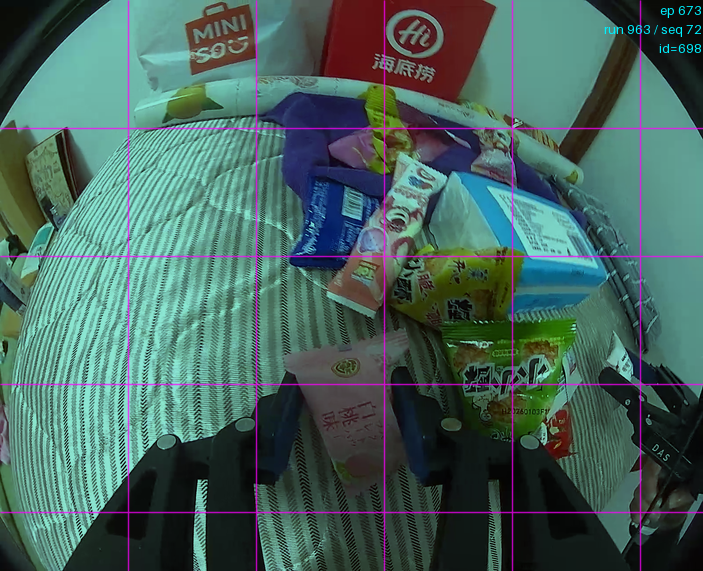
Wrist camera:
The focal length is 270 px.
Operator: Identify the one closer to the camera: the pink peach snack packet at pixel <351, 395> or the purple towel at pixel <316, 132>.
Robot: I'd say the pink peach snack packet.
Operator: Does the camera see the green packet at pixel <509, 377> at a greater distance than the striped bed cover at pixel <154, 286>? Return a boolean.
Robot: false
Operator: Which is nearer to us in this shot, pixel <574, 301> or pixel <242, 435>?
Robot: That's pixel <242, 435>.
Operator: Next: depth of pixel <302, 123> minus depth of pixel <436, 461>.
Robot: It's 5.1 inches farther away.
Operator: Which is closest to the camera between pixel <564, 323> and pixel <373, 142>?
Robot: Should be pixel <564, 323>.
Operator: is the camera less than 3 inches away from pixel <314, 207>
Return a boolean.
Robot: false
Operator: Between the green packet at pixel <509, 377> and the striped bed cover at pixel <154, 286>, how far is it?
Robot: About 8.1 inches, straight-line.
